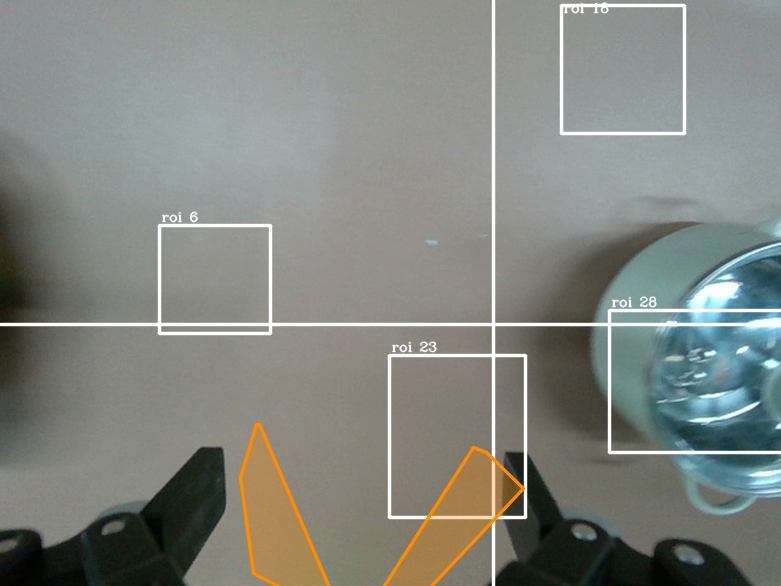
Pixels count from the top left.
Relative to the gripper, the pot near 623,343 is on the right.
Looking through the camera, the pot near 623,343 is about 45.6 centimetres away.
